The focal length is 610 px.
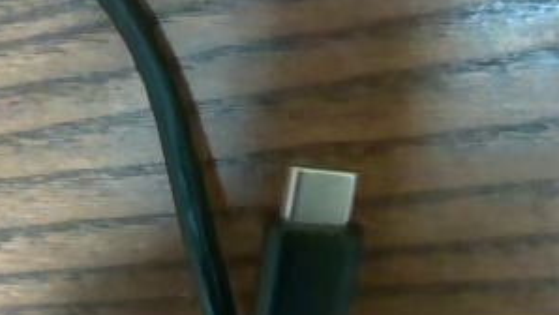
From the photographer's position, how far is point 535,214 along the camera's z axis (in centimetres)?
8.4

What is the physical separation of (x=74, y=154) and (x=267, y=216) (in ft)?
0.10

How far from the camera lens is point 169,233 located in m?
0.09

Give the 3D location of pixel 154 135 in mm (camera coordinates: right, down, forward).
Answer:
(-18, -3, 87)

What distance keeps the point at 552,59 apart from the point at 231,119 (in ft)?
0.14

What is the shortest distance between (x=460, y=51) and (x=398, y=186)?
0.75 inches

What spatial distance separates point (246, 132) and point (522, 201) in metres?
0.04

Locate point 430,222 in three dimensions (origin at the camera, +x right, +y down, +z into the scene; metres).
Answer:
(0.021, 0.009, 0.085)

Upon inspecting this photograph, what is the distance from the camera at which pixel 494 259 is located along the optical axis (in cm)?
8.5

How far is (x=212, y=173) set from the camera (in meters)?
0.09

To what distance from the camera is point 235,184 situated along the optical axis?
0.286 feet

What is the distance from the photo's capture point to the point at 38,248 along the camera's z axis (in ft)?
0.30

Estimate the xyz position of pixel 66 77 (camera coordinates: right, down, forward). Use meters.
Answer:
(-0.031, -0.011, 0.087)

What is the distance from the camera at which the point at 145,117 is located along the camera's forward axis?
3.42 inches

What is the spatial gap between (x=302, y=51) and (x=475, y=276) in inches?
1.54

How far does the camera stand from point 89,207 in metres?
0.09

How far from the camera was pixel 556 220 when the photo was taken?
0.08m

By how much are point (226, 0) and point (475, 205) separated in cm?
4.3
